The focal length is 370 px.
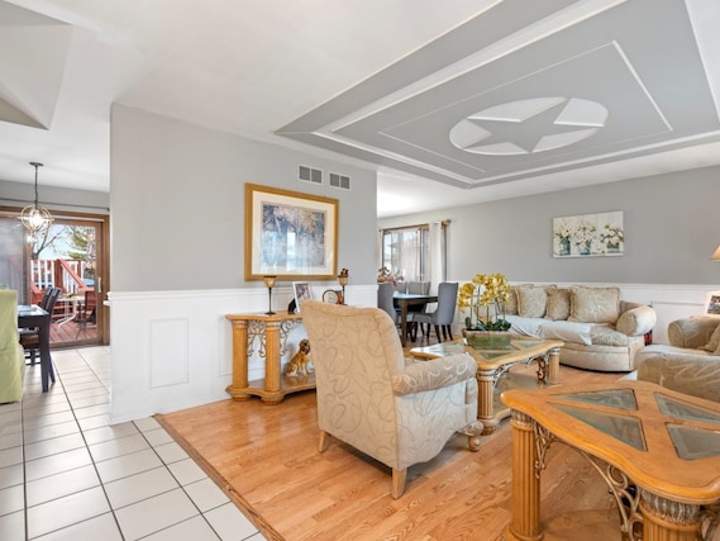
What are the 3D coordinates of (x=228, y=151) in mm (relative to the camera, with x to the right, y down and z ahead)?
(-1217, -1106, 3466)

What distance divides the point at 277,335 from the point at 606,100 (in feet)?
10.6

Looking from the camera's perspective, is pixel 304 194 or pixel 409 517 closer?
pixel 409 517

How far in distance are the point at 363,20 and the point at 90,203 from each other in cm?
570

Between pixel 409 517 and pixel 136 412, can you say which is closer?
pixel 409 517

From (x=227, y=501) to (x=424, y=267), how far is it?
19.7 ft

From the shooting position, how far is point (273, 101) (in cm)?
283

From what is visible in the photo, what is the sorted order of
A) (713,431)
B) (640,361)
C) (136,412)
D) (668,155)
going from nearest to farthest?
(713,431) → (640,361) → (136,412) → (668,155)

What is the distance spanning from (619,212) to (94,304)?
7.97 m

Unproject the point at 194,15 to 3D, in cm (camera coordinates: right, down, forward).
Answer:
(-83, -127, 187)

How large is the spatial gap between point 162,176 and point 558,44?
9.82ft

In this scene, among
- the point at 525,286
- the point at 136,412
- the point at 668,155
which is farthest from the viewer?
the point at 525,286

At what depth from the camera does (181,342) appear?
3230mm

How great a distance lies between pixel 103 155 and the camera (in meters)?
4.18

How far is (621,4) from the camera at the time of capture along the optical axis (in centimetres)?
169

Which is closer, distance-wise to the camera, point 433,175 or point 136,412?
point 136,412

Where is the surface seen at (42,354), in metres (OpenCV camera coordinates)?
(-3.10, 0.82, 3.73)

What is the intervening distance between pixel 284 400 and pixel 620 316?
4085mm

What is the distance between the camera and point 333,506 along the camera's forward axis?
183 cm

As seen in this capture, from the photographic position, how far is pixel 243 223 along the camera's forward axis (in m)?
3.56

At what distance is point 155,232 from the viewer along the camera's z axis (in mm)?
3080

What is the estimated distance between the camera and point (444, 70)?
2296mm

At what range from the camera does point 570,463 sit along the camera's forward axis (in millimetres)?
2206
